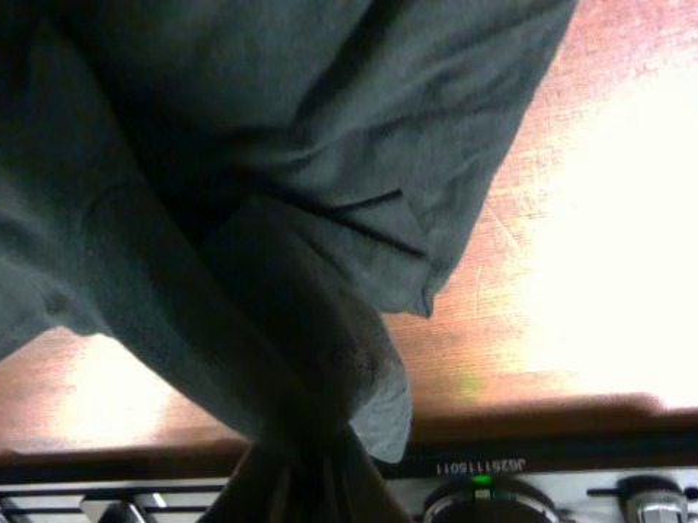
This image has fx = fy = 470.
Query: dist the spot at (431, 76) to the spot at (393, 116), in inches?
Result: The distance separating the spot at (431, 76) and the spot at (393, 116) is roughly 0.8 inches.
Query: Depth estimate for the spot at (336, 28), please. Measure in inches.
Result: The distance from the camera to the spot at (336, 28) is 7.0 inches.
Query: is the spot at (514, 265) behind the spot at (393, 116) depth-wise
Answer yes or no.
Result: yes
